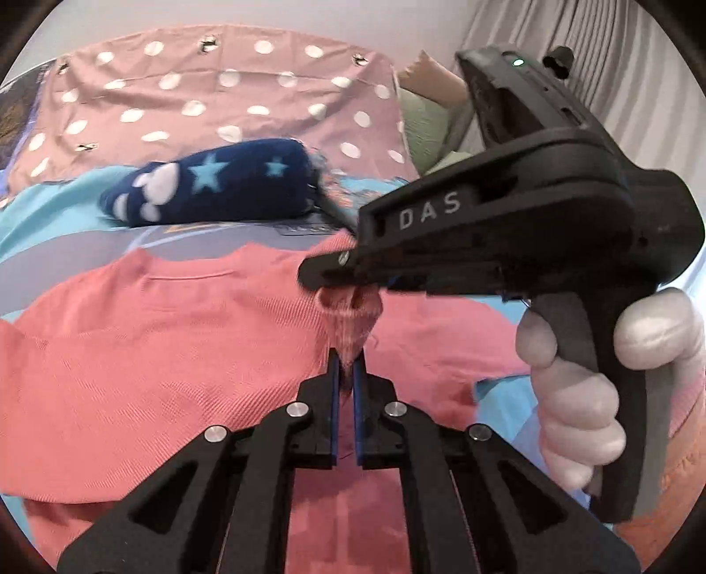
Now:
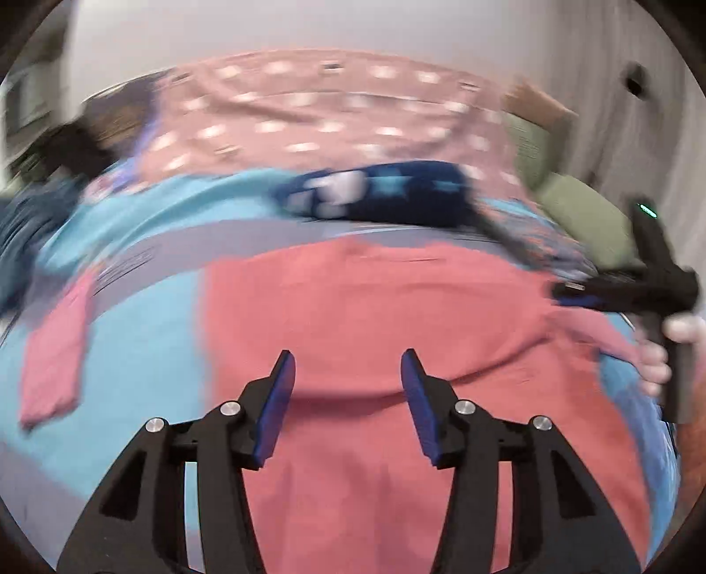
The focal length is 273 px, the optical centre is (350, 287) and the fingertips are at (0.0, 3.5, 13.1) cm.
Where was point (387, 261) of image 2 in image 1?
[167, 283]
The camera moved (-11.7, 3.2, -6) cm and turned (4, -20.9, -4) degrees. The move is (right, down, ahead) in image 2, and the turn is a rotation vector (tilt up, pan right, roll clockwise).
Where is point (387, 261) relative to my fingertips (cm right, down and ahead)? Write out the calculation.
Match in image 1: (167, 283)
Lens distortion: too large to triangulate
Depth: about 30.4 cm
Right of the camera = (x - centre x) * depth / focal length = (387 - 350) * 30.4 / 273 = 4.1 cm
Down from the camera = (y - centre y) * depth / focal length = (261 - 287) * 30.4 / 273 = -2.9 cm
From the fingertips = (right, down, depth) - fingertips = (4.1, -2.9, 30.4) - (0.0, 3.5, 13.1) = (4.1, -6.4, 17.3) cm
Would the fingertips close on that exact spot? no
